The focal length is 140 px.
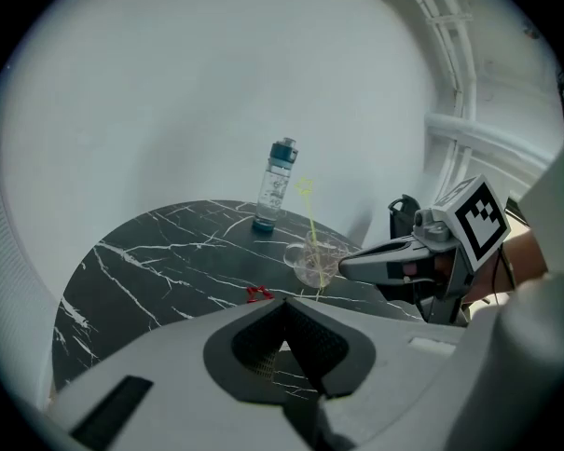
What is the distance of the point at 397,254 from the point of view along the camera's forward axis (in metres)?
0.12

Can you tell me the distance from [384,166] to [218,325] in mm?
1403

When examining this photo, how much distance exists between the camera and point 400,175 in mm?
1124

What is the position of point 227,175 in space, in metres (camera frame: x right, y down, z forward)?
(-0.245, -0.226, 0.597)

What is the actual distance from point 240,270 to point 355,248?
0.45 m

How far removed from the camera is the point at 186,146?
45.9 cm

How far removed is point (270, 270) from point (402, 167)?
1.61 meters

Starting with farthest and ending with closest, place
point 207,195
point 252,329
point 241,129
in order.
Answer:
point 207,195 > point 241,129 > point 252,329

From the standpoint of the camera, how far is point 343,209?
40.57 inches

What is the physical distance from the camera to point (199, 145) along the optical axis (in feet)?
1.59

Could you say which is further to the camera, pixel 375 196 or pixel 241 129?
pixel 375 196

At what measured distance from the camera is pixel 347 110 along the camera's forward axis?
0.65 metres

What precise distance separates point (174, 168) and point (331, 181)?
850 mm

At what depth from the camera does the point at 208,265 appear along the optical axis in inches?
9.41

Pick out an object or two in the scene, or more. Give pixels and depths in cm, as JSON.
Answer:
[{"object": "cup", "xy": [310, 265], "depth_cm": 25.6}]

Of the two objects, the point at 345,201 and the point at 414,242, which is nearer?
the point at 414,242

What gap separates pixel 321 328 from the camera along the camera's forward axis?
0.06m

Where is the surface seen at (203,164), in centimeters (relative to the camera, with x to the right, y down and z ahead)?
(-33.3, -26.0, 52.9)
